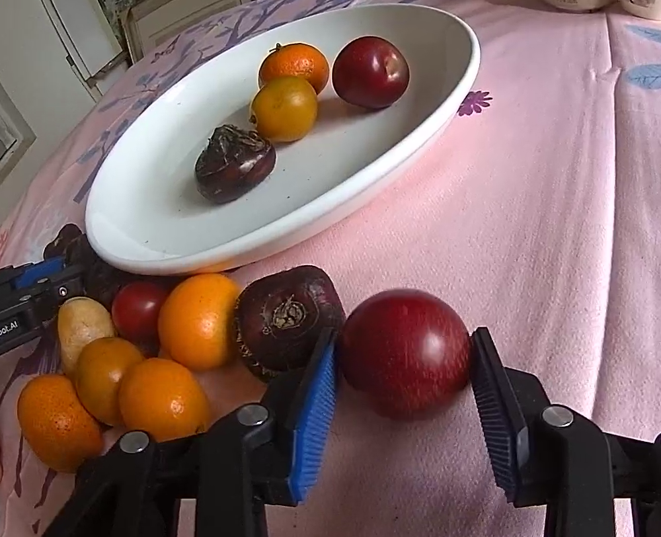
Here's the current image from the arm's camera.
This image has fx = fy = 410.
what depth is the spot at pixel 352,370 at
Answer in inches. Roughly is fine.
About 4 inches
Camera distance of the spot at pixel 262,452? Answer in inches. Roughly is fine.
About 3 inches
If I drew a straight line from the spot at pixel 352,370 to the spot at pixel 226,450, how long would it be? Answer in inches. Roughly is fine.
About 2 inches
depth from camera for the spot at pixel 311,155
Answer in inches. Roughly is fine.
About 8 inches
